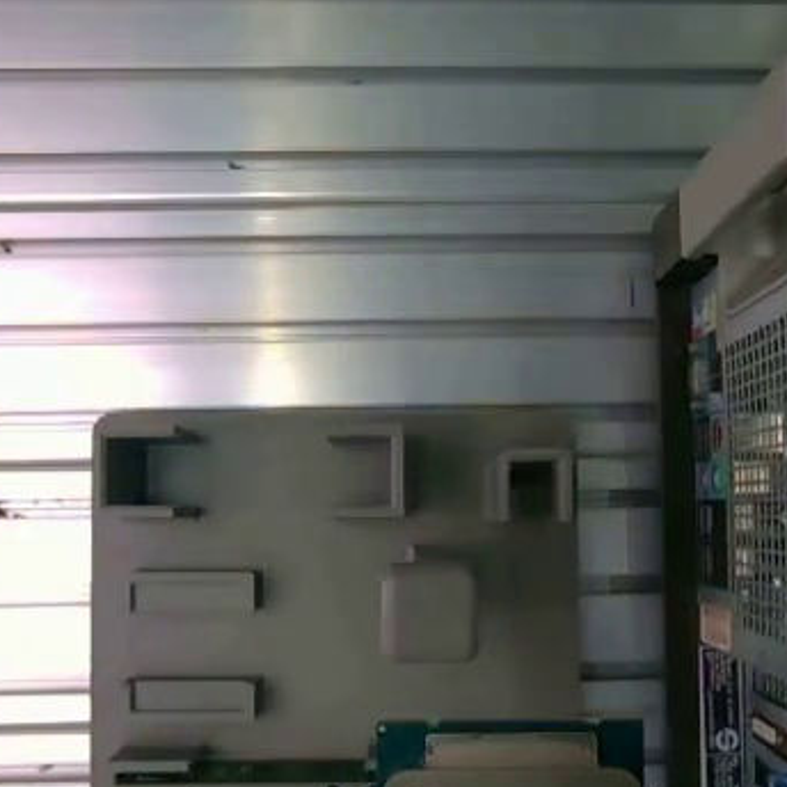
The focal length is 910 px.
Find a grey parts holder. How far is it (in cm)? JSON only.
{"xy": [314, 575], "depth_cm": 40.5}
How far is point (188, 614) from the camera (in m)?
0.401
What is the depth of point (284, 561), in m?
0.405
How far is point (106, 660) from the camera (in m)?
0.400
